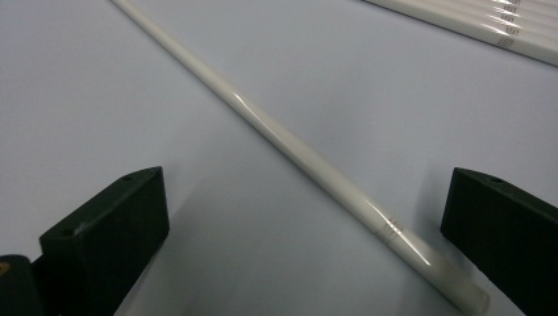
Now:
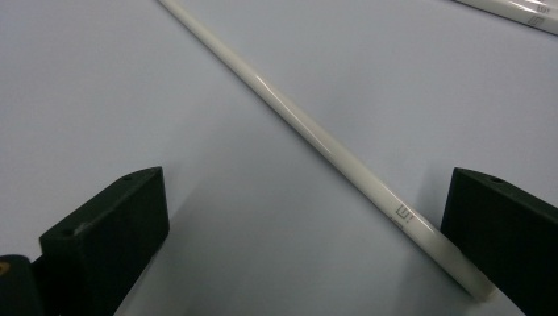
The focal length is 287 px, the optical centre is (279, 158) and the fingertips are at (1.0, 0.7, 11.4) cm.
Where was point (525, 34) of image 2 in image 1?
[495, 55]
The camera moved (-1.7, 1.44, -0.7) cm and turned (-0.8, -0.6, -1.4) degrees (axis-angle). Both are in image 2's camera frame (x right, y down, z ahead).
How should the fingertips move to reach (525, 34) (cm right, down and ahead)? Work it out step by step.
Same point in image 1: (495, 55)
Lens distortion: small
With the camera's turn undone = (495, 55) rotated by (0.8, 0.6, 1.4) degrees = (503, 55)
Disparity in x = 503 - 525 = -22 px
Pixels from centre = 503 - 279 = 224 px
Depth = (focal length · move right - pixels from centre · move ahead) / disparity = (287 · (-1.7) - 224 · (-0.7)) / (-22) = (-487.9 - (-156.8)) / (-22) = -331.1 / (-22) = 15.1 cm
Right of the camera = (x - centre x) · depth / focal length = (525 - 279) · 15.1 / 287 = 12.9 cm
Down from the camera = (y - centre y) · depth / focal length = (34 - 158) · 15.1 / 287 = -6.5 cm
Offset = (right, down, depth) - fingertips = (12.9, -6.5, 15.1) - (1.0, 0.7, 11.4) = (11.9, -7.2, 3.7) cm
Between the fingers? no
